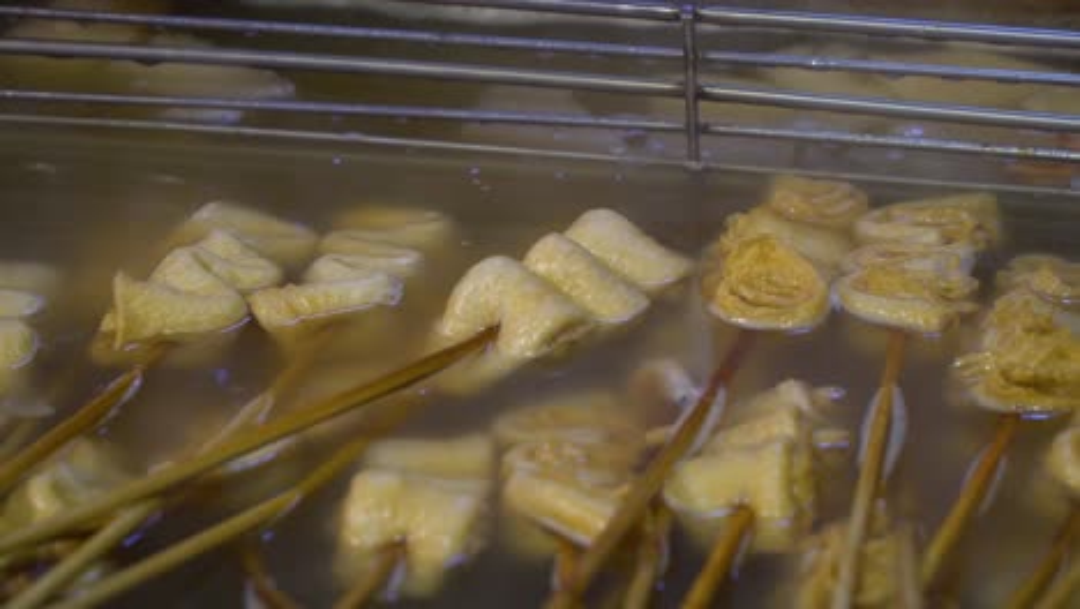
How wide does the folded fish cake on skewer at pixel x=1011, y=381 measure, in cm?
4.4
gripper aperture needed for the wrinkled fish cake at pixel x=758, y=467, in cm?
4.1
what's the real distance the wooden skewer at pixel x=968, y=501 to the wrinkled fish cake at pixel x=758, y=467
(Unit: cm)
6.7
Give your best guess for how wide the wooden skewer at pixel x=968, y=501 is. (Unit: cm)
0.7
